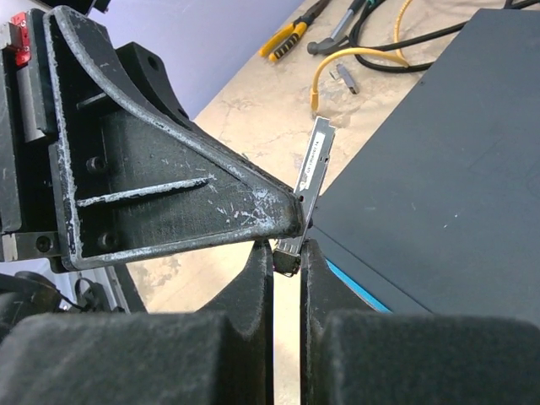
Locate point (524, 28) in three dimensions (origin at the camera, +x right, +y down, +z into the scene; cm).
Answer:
(21.9, -15.0, 30.1)

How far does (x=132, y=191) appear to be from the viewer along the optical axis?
0.137 meters

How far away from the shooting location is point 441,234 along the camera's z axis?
252 millimetres

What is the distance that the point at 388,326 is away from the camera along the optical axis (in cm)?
3.4

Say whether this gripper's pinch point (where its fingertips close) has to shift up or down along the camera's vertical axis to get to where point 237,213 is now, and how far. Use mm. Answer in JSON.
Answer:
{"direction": "up", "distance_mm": 24}

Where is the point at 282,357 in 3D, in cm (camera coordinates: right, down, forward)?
(1.1, 13.6, 32.0)

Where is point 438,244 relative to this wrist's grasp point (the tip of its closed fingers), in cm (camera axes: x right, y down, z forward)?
(11.1, 0.1, 10.2)

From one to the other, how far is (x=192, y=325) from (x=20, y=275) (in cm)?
44.3

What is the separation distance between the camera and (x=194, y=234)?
5.31 inches

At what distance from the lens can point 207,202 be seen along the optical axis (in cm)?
13.3

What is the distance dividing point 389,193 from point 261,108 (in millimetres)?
312

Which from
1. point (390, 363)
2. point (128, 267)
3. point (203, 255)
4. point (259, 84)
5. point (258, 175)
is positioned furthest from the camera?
point (259, 84)

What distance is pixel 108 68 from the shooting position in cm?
14.5

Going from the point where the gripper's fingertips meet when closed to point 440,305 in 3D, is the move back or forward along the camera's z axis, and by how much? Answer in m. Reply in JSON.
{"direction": "forward", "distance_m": 0.080}

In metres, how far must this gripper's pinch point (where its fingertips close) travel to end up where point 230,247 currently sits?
0.289

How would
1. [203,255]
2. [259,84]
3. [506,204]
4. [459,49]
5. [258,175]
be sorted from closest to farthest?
1. [258,175]
2. [506,204]
3. [459,49]
4. [203,255]
5. [259,84]

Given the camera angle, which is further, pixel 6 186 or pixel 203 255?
pixel 203 255

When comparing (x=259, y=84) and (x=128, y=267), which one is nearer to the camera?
(x=128, y=267)

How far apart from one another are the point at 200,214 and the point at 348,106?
0.355m

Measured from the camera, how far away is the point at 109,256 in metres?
0.134

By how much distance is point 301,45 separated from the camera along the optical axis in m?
0.584

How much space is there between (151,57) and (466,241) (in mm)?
220

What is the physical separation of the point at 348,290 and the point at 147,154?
94 mm

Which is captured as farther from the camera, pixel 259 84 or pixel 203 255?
pixel 259 84

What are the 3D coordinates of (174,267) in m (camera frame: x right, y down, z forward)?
(-0.121, 0.083, 0.470)

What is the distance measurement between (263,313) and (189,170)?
0.068 metres

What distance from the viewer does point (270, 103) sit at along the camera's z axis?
54.7cm
